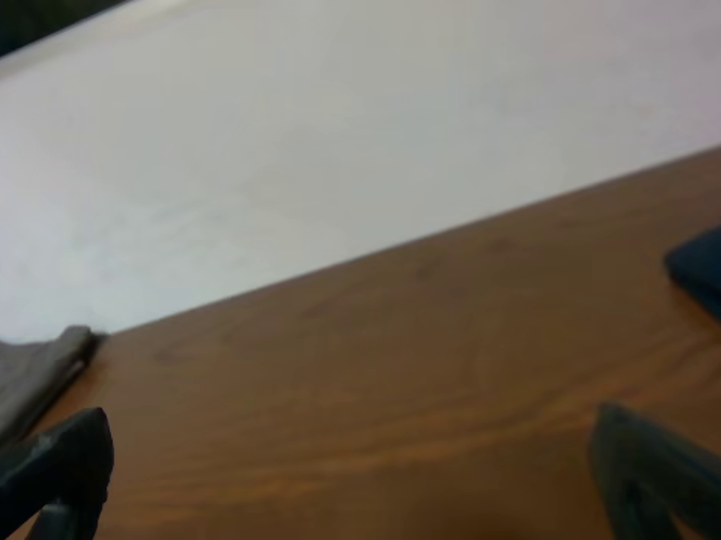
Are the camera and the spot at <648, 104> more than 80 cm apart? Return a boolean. False
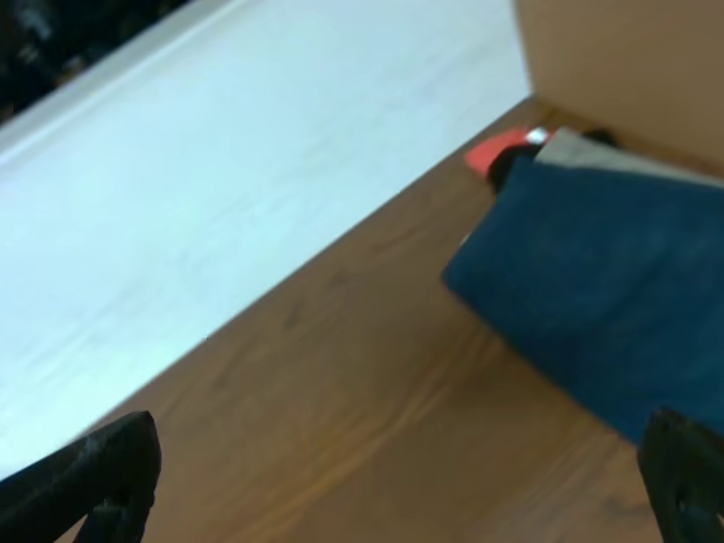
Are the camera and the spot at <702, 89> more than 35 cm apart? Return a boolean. True
